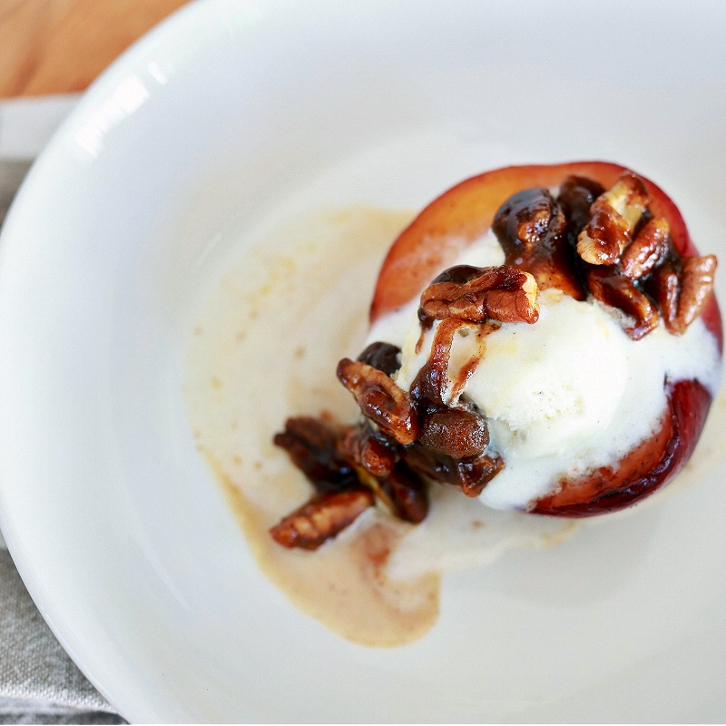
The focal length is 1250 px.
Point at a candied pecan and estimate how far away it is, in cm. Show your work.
Location: (484, 297)
Opposite edges: (421, 300), (536, 294)
Size in the image = √((536 - 421)² + (300 - 294)²) = 115 px
True size ≈ 2.2 cm
Depth = focal length × true size / size in the image = 1250 × 2.2 / 115 = 23.9 cm
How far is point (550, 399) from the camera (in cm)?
23.7
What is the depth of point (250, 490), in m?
0.278
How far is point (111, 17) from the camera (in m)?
0.294
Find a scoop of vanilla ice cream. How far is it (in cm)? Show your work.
Location: (556, 383)
Opposite edges: (396, 375), (714, 391)
Size in the image = √((714 - 396)² + (391 - 375)²) = 318 px
True size ≈ 6.2 cm
Depth = focal length × true size / size in the image = 1250 × 6.2 / 318 = 24.4 cm
